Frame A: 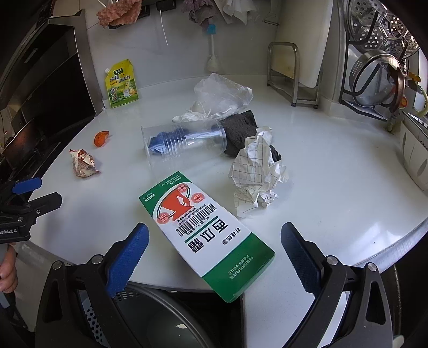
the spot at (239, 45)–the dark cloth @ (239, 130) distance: 43.3 centimetres.
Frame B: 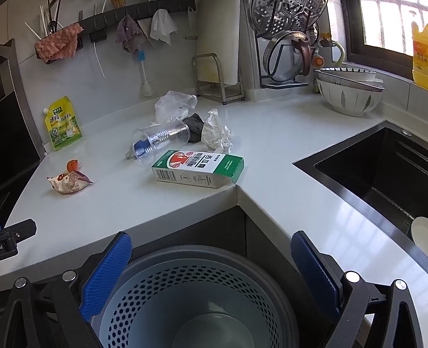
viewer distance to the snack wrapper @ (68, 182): 29.5 centimetres.
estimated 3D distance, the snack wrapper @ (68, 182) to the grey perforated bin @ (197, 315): 38.9 centimetres.
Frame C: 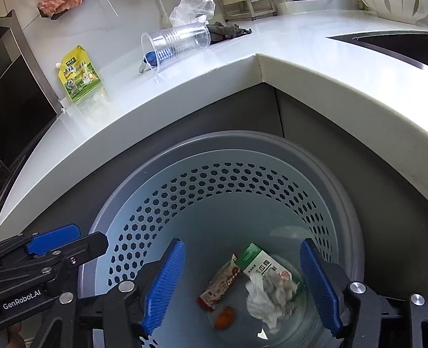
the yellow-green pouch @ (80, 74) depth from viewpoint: 60.2 centimetres.
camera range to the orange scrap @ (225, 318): 32.2 centimetres.
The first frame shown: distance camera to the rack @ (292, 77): 32.4 centimetres.
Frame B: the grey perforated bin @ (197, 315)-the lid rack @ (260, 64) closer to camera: The grey perforated bin.
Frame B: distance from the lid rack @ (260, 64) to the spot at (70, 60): 65.5 centimetres.
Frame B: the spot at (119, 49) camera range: 55.3 centimetres.
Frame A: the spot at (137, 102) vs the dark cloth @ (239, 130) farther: The spot at (137, 102).
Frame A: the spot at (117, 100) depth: 49.7 centimetres.
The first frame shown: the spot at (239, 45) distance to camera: 40.4 centimetres.
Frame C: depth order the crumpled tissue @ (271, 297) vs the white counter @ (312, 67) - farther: The crumpled tissue.
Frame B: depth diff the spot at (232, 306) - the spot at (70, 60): -17.1 centimetres.
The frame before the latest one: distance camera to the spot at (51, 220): 24.7 centimetres.
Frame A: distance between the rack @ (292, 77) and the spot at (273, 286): 43.9 centimetres.
